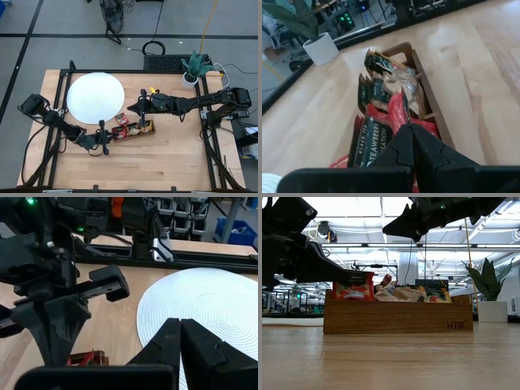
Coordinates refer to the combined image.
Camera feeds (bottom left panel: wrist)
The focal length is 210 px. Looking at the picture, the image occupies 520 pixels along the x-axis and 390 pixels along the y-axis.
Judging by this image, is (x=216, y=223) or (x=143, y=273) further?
(x=216, y=223)

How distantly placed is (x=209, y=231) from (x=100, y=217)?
2.75 metres

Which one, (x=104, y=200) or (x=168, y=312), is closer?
(x=104, y=200)

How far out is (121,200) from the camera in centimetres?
44.4

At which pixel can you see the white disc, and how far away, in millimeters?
(234, 312), 408 millimeters

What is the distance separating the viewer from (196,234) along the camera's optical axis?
2.03m

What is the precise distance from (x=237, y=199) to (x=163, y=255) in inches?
82.20

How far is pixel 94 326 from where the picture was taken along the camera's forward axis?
38.6 centimetres

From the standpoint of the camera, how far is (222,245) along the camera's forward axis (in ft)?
2.15

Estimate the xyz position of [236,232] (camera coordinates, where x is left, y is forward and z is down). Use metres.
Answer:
(-1.363, 2.440, -0.782)

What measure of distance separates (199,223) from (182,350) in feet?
7.18

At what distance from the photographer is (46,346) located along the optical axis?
9.11 inches

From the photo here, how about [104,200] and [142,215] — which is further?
[142,215]

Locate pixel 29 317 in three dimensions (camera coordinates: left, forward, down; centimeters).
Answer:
(10.5, 24.0, 2.6)

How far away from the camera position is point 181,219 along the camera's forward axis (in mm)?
2008

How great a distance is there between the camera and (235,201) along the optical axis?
2.07 meters

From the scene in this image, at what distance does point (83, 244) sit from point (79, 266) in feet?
0.18

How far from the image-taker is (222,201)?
3.80 m
